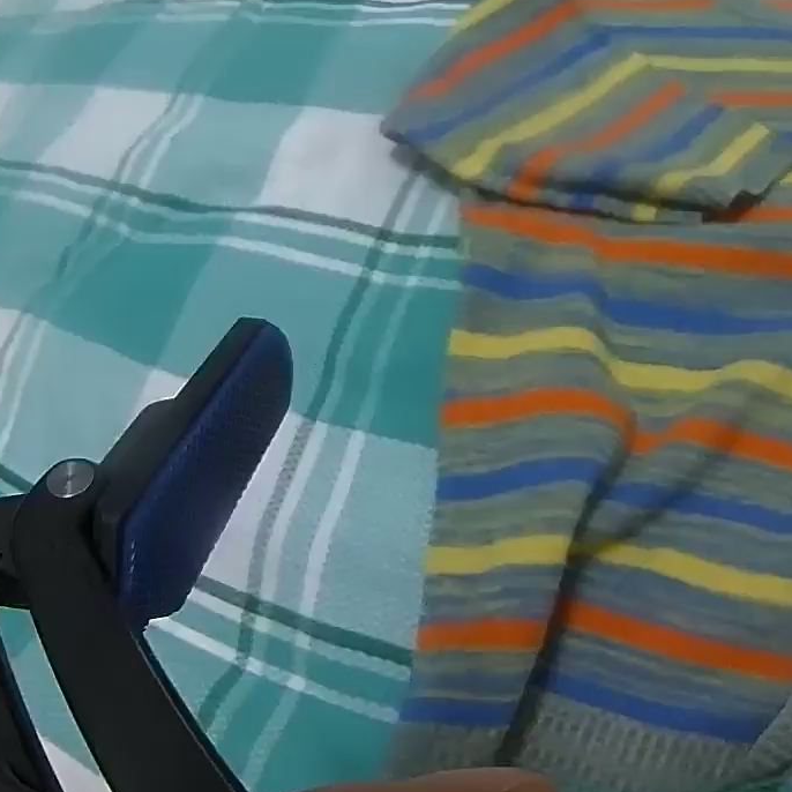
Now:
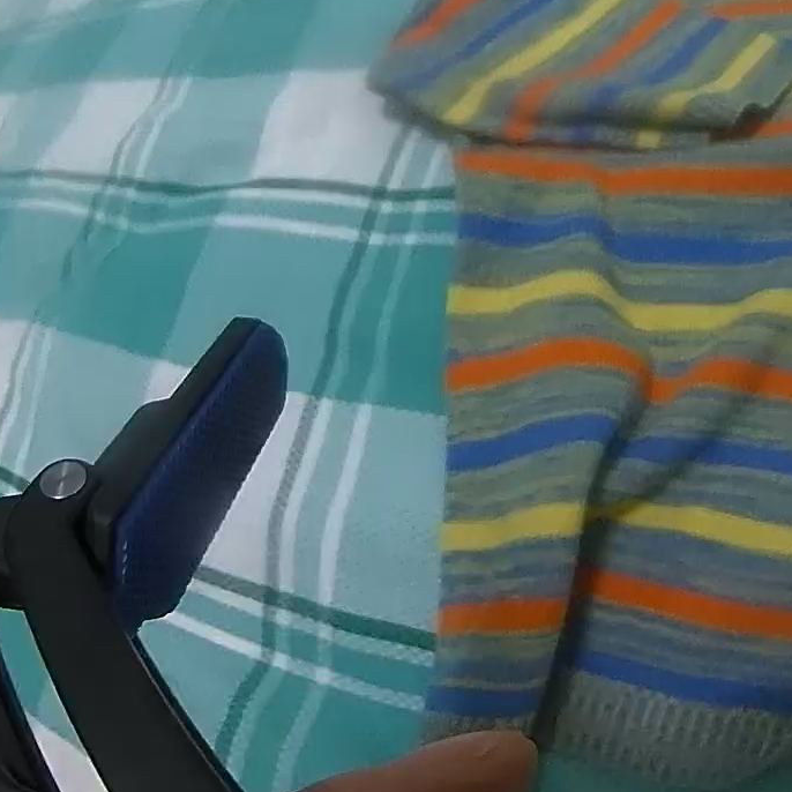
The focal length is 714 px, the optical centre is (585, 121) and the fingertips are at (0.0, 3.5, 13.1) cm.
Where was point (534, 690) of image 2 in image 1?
[510, 704]
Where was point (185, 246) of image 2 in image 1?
[186, 260]
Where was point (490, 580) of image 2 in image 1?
[473, 601]
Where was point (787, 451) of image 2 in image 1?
[754, 506]
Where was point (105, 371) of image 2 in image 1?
[96, 370]
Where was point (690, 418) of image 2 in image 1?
[668, 469]
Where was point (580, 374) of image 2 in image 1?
[570, 421]
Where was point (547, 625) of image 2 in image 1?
[527, 645]
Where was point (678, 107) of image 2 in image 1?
[675, 186]
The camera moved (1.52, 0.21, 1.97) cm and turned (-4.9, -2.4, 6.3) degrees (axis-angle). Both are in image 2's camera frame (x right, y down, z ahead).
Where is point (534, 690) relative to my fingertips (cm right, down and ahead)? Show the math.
Match in image 1: (510, 704)
Lens distortion: too large to triangulate
Depth by eye: about 13.6 cm
Right of the camera: about -1.3 cm
Down from the camera: about 14.2 cm
From the fingertips = (right, down, depth) - fingertips = (-1.3, 14.2, 13.6) - (0.0, 3.5, 13.1) = (-1.3, 10.7, 0.5) cm
Would closing now pinch that exact spot? no
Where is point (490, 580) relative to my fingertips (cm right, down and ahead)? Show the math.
Match in image 1: (473, 601)
Lens distortion: too large to triangulate
Depth by eye: about 15.8 cm
Right of the camera: about -2.5 cm
Down from the camera: about 12.0 cm
From the fingertips = (right, down, depth) - fingertips = (-2.5, 12.0, 15.8) - (0.0, 3.5, 13.1) = (-2.5, 8.5, 2.7) cm
Would closing now pinch that exact spot? no
